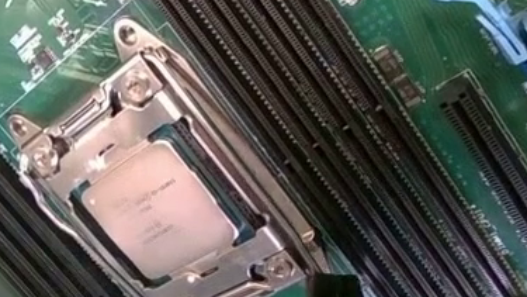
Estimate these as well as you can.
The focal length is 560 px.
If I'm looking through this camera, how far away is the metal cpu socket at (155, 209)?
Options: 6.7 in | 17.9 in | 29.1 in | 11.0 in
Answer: 6.7 in
